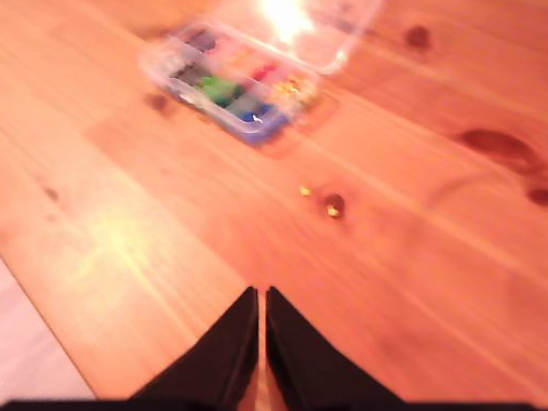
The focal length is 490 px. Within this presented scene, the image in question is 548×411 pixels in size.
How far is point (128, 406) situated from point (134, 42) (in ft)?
1.279

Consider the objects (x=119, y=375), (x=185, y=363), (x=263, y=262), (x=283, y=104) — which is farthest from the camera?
(x=283, y=104)

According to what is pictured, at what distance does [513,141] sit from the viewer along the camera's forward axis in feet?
0.900

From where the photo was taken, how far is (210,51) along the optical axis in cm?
36.0

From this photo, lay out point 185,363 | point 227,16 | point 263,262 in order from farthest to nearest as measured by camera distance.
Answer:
1. point 227,16
2. point 263,262
3. point 185,363

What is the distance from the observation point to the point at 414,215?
256 mm

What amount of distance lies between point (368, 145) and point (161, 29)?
218mm

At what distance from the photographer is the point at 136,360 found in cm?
23.2

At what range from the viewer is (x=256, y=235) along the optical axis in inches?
10.40

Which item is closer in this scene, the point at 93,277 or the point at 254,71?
the point at 93,277

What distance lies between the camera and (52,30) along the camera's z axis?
0.434 m

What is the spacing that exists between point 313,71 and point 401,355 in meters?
0.186

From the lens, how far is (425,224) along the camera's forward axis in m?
0.252

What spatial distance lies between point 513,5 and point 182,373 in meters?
0.357

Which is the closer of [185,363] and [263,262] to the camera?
[185,363]

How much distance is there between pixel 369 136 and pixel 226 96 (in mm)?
98

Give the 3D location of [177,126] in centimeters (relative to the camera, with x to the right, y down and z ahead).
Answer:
(-6.5, -5.4, 32.8)

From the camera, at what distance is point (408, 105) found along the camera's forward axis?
0.998 feet

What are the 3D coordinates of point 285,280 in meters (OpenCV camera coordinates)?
(0.006, 0.038, 0.245)

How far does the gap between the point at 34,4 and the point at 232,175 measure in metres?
0.329

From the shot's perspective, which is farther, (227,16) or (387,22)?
(227,16)

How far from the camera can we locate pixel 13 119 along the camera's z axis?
0.363 meters

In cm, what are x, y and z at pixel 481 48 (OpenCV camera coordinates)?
(13.4, -10.2, 32.4)
